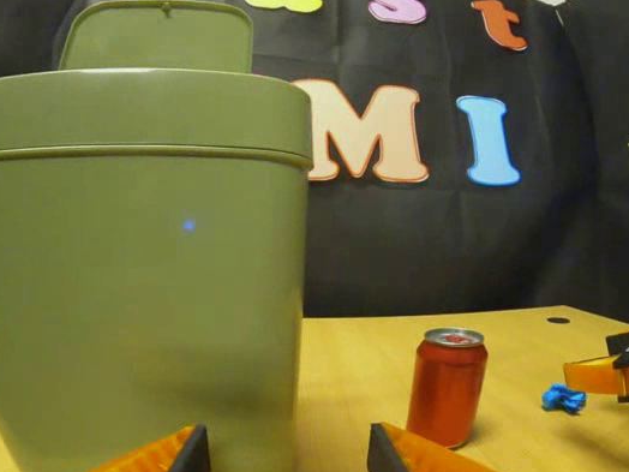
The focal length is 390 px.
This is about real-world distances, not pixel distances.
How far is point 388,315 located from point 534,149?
0.655 meters

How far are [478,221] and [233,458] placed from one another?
33.72 inches

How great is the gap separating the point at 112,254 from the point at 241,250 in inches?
2.31

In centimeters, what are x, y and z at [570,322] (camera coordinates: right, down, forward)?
(55.1, 19.5, 65.4)

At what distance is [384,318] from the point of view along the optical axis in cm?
76.8

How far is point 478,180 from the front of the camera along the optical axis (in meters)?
0.881

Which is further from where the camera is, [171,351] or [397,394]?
[397,394]

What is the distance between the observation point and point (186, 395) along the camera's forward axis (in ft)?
0.528

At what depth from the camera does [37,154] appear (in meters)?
0.132

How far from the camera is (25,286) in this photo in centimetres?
13.4

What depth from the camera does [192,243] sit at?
16.0 cm

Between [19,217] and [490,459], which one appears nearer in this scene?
[19,217]

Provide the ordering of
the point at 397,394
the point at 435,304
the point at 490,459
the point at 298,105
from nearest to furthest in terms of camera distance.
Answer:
the point at 298,105 < the point at 490,459 < the point at 397,394 < the point at 435,304

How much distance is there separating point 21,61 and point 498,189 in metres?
1.202

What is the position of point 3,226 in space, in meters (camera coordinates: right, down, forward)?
(-0.141, -0.008, 0.129)

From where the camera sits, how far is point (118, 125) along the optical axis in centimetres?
14.3

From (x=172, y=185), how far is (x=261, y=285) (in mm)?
66

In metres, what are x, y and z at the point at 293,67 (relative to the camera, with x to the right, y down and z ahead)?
(-0.044, -0.462, 0.833)

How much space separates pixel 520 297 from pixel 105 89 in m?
1.013

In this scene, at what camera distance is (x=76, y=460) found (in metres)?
0.142

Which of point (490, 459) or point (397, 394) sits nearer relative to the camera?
point (490, 459)

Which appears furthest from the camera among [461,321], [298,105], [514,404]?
[461,321]

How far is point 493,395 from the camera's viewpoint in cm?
36.5
